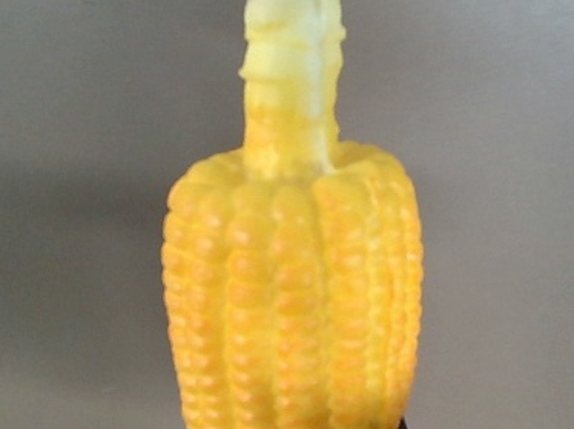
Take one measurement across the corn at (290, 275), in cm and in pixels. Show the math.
Real span: about 4.8 cm
Endpoints: (163, 275), (421, 275)
Span in pixels = 421 - 163 = 258 px
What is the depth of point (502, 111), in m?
0.268
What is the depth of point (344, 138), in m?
0.281
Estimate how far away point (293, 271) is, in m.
0.097
